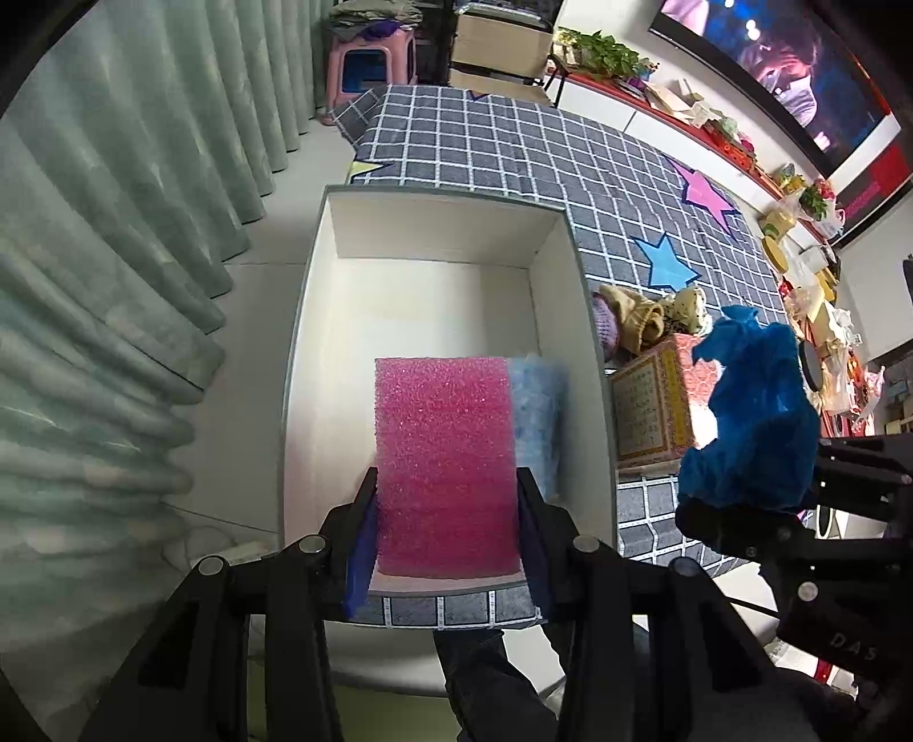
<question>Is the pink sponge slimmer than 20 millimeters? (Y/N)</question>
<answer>N</answer>
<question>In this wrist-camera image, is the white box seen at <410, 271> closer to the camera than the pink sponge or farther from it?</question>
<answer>farther</answer>
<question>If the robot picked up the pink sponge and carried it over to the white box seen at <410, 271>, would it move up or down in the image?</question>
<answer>up</answer>
